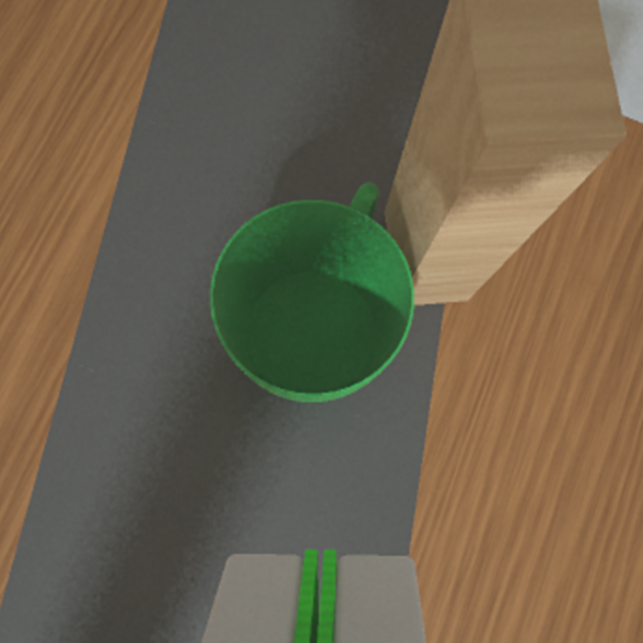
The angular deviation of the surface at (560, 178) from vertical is 0°.
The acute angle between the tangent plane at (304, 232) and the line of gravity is 5°.
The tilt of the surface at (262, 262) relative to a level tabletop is 83°.
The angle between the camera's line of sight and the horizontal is 77°.
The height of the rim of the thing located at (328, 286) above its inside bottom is 8.2 centimetres.
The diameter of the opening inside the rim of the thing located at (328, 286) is 9.1 centimetres.
